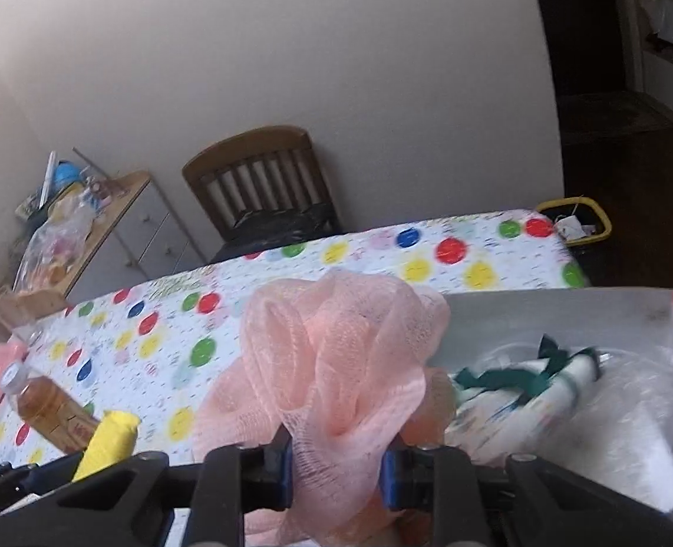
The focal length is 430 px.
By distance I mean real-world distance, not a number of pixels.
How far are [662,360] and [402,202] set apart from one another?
113.6 centimetres

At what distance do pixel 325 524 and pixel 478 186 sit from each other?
136.8 centimetres

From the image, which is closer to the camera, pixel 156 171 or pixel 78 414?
pixel 78 414

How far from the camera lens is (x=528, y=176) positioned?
1.307 meters

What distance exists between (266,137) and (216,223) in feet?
1.218

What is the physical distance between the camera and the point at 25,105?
118.1 centimetres

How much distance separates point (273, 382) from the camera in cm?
12.3

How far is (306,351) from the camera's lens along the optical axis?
0.412ft

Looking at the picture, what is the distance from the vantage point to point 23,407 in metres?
0.396

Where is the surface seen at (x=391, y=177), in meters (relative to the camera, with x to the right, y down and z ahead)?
(0.171, -0.303, 1.354)

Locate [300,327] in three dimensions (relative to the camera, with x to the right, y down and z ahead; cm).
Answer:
(-1.1, 1.6, 13.0)

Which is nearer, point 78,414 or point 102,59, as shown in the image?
point 78,414

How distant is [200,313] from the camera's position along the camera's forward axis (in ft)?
2.200

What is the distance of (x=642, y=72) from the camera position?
7.120 ft

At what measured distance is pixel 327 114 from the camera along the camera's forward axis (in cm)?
123.7

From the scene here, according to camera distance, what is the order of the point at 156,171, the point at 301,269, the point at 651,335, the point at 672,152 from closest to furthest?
the point at 651,335, the point at 301,269, the point at 156,171, the point at 672,152

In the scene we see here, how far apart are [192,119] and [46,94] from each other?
0.559m

